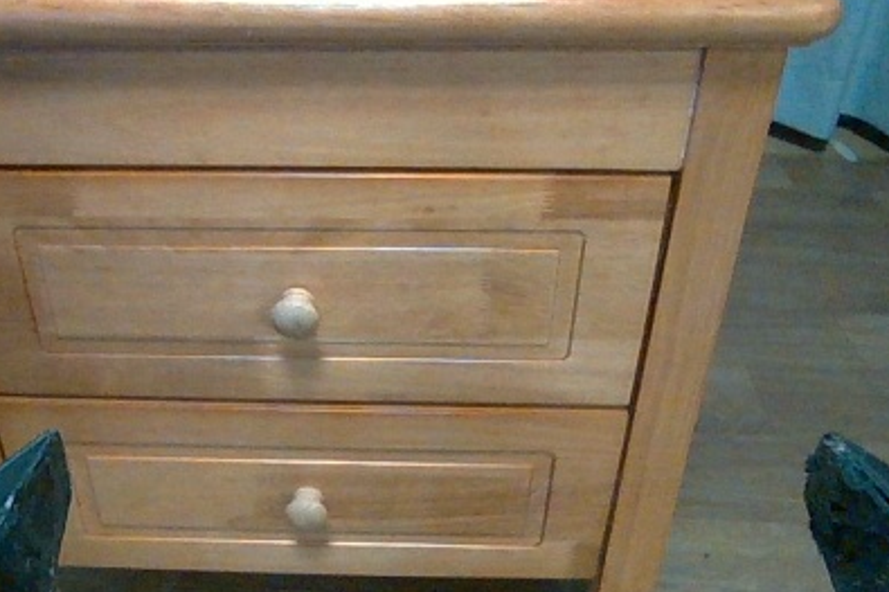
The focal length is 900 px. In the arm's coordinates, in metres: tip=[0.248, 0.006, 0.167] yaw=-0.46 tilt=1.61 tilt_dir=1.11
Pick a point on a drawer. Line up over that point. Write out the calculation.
Drawer: pixel (480, 293)
Going straight down, the gripper lands: below the image
Gap right in the image ≈ 0.054 m
Gap up in the image ≈ 0.327 m
Image right, in the arm's axes = (cos(yaw), sin(yaw)) = (cos(-0.46), sin(-0.46)) = (0.896, -0.444)
Image up, in the arm's axes = (-sin(yaw), cos(yaw)) = (0.444, 0.896)
Move = gap right × image right + gap up × image up = 0.054 × (0.896, -0.444) + 0.327 × (0.444, 0.896) = (0.194, 0.269) m
Target = tip + move = (0.248, 0.006) + (0.194, 0.269) = (0.442, 0.275) m
Distance to move = √(0.194² + 0.269²) = 0.332 m
Lined up already (within 0.02 m)? 0.332 ≥ 0.02, so no
